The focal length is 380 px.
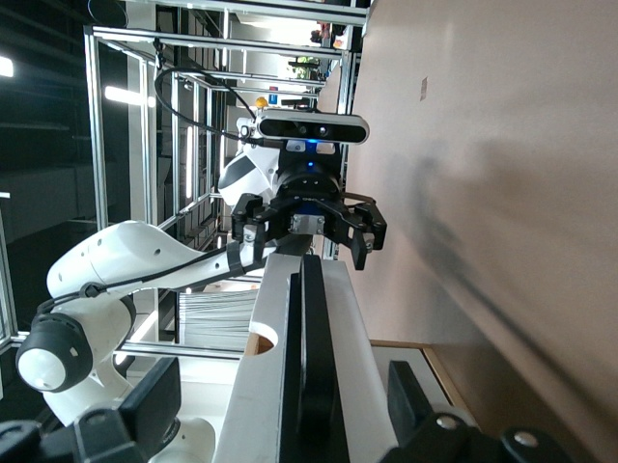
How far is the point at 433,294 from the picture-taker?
0.44m

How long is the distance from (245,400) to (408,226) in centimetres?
40.8

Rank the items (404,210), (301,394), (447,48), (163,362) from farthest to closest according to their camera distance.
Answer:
1. (404,210)
2. (447,48)
3. (301,394)
4. (163,362)

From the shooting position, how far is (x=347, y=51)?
1.63 metres

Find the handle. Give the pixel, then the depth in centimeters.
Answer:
[314,367], 17.2 centimeters

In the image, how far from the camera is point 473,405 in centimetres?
32.4

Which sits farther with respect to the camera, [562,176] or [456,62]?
[456,62]

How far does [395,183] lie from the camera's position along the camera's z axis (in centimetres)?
63.9

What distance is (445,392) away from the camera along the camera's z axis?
14.29 inches

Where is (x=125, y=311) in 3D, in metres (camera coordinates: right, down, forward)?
(-0.274, 0.115, 0.546)

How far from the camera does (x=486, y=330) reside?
1.029 ft

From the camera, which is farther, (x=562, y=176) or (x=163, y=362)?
(x=562, y=176)

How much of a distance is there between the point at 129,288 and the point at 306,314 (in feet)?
1.18

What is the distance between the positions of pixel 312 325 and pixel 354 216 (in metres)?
0.17

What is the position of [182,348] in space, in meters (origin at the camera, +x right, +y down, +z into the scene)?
(-0.490, 0.442, 1.422)

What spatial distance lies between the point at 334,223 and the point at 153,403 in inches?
10.47

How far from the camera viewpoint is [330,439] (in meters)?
0.16

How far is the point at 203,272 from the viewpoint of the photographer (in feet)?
1.55
